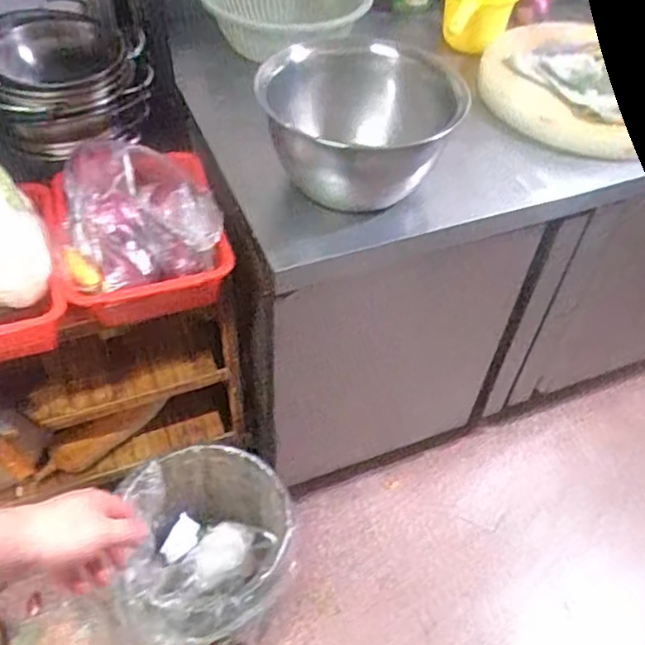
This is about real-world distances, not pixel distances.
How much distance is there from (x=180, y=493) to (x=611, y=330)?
1024mm

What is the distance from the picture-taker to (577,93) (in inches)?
44.62

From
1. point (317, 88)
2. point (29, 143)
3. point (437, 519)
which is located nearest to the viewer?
point (317, 88)

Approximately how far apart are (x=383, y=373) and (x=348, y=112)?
547 millimetres

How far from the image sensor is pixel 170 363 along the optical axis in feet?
3.759

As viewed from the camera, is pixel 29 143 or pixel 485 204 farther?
pixel 29 143

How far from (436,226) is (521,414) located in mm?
891

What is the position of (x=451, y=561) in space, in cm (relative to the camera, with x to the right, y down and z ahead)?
(28.8, 53.7, 142.8)

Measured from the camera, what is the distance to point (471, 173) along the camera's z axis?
3.370 ft

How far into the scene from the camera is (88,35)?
1322 millimetres

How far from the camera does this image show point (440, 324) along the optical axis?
1.242 m

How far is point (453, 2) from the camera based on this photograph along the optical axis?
1.289 m

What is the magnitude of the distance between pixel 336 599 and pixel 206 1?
1373 mm

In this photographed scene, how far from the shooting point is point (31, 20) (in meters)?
1.234

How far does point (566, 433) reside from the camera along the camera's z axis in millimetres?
1669

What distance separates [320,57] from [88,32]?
0.607 m

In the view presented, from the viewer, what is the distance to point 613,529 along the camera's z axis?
4.988 ft

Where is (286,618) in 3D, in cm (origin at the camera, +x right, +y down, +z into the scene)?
(-7.5, 61.5, 132.0)

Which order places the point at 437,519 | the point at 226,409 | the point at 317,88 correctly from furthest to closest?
the point at 437,519, the point at 226,409, the point at 317,88

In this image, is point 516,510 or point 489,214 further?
point 516,510

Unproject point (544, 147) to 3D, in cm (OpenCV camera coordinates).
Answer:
(37.9, -29.8, 108.6)

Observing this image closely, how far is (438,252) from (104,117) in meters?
0.665

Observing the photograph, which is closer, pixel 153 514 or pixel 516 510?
pixel 153 514
